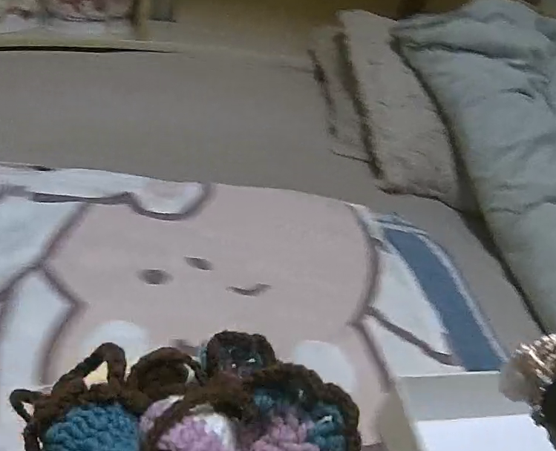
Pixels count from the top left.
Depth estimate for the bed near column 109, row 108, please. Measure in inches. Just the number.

30.8

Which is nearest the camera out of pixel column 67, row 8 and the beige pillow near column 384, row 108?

beige pillow near column 384, row 108

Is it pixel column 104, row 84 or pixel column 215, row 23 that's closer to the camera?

pixel column 104, row 84

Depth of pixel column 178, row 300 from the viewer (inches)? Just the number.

17.7

